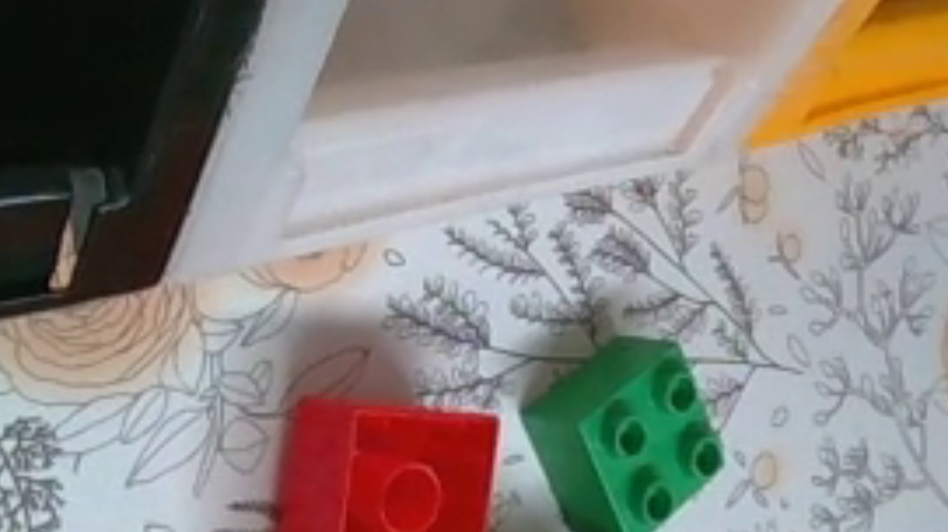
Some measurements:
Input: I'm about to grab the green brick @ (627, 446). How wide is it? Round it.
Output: Around 4 cm
